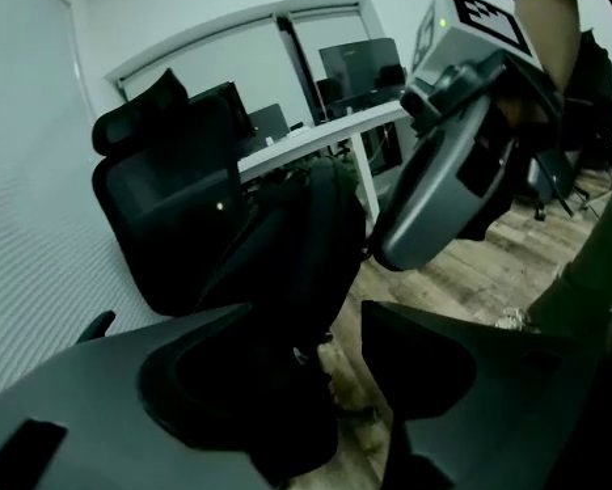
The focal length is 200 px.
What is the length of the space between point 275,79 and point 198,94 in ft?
2.534

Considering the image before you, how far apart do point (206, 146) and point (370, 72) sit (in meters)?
1.385

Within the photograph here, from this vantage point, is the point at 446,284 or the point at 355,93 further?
the point at 355,93

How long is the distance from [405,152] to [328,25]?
1599mm

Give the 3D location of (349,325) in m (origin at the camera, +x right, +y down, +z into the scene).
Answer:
(0.218, 0.420, 0.999)

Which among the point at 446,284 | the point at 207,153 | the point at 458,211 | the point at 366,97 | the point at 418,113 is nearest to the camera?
the point at 458,211

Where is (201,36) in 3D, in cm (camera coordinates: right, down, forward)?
(-89.3, -165.6, 95.0)

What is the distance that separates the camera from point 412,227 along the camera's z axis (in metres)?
0.090

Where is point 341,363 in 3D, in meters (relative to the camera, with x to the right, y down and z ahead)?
(0.156, 0.546, 0.858)

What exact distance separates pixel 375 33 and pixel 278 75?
1.163 metres

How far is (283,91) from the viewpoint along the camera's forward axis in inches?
55.02

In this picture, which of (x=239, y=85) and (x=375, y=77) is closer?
(x=375, y=77)

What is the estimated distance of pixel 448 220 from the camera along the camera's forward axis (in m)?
0.083

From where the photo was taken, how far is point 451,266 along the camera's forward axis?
0.995 meters

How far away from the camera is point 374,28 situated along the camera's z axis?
1196mm

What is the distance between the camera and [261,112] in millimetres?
1215

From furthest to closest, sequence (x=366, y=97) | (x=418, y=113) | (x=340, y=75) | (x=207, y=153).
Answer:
1. (x=366, y=97)
2. (x=340, y=75)
3. (x=207, y=153)
4. (x=418, y=113)

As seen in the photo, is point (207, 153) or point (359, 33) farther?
point (359, 33)

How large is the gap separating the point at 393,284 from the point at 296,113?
1590 mm

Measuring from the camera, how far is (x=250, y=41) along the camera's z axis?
1104 millimetres

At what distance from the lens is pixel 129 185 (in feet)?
1.609

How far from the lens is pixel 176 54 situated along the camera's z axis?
0.984 metres

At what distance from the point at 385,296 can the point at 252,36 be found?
88.14 inches
